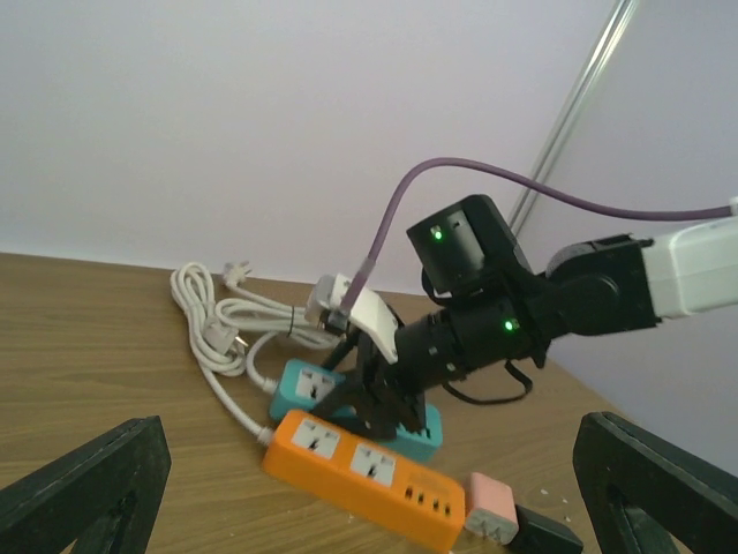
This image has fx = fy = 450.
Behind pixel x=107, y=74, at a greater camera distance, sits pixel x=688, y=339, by 222 millimeters.
